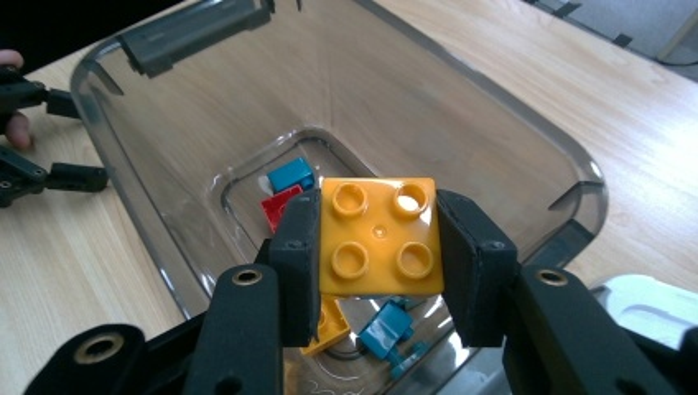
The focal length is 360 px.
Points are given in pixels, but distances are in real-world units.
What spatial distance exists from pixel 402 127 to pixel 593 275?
171 millimetres

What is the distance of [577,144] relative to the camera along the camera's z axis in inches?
5.91

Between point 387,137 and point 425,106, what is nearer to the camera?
point 425,106

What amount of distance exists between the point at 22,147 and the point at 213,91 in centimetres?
19.6

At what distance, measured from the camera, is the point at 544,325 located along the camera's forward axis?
60 mm

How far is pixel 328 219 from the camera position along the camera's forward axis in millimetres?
99

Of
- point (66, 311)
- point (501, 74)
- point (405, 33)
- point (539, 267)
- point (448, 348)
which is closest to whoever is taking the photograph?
point (539, 267)

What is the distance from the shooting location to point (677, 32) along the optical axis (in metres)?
1.24

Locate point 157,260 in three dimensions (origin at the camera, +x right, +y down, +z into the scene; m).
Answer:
(-0.069, 0.023, 0.130)

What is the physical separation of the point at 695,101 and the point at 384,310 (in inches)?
13.97

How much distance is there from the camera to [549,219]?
155mm

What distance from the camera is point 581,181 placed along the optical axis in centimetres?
14.1

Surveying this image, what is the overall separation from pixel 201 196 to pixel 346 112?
0.14m

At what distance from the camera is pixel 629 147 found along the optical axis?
30.6 centimetres

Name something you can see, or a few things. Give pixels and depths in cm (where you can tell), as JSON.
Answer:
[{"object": "clear plastic container", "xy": [527, 130]}, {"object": "orange four-stud brick", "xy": [379, 237], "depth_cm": 9.7}]

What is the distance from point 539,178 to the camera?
16.6 centimetres

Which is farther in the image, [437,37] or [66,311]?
[437,37]

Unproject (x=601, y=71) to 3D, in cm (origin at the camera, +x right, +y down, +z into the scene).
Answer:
(25.4, -12.6, 35.3)
